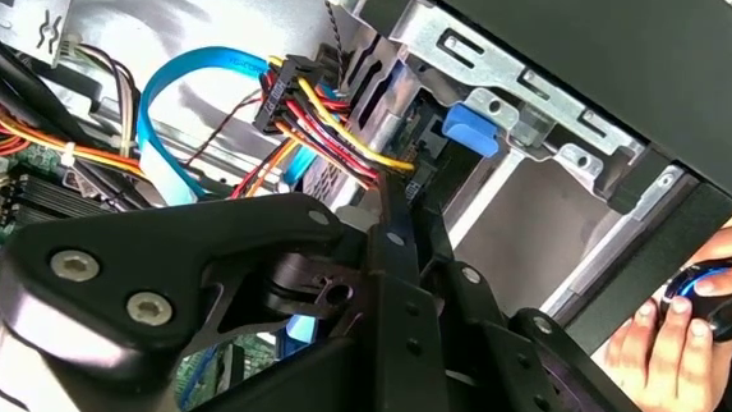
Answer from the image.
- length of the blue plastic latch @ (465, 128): 1.7 centimeters
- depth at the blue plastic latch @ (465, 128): 14.7 centimeters
